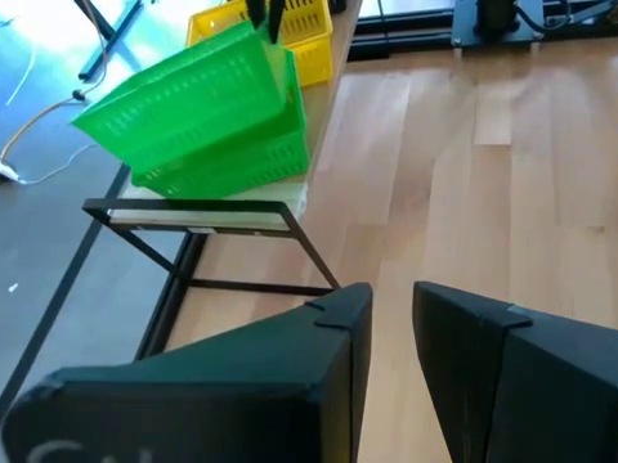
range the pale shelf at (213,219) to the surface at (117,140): 3.6 inches
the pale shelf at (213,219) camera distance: 14.3 inches
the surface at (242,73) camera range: 11.3 inches
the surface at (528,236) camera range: 17.5 inches
